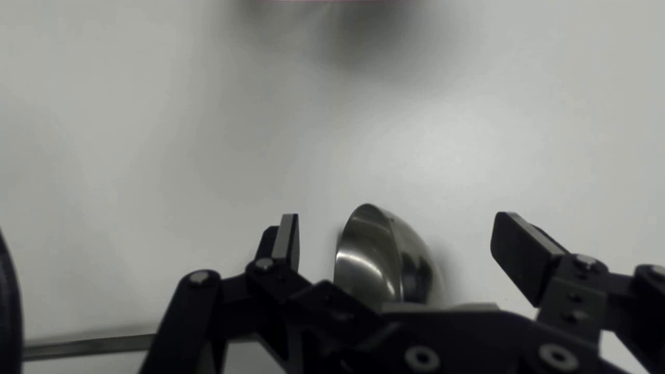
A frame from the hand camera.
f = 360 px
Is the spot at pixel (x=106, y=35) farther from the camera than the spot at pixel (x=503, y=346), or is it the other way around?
spot at pixel (x=106, y=35)

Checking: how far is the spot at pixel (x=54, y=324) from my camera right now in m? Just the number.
0.214

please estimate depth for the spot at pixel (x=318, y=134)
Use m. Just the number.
0.224

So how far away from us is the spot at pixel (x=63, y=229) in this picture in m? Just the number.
0.222

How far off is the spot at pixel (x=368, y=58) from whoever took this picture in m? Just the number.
0.230

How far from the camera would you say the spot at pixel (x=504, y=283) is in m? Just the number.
0.205

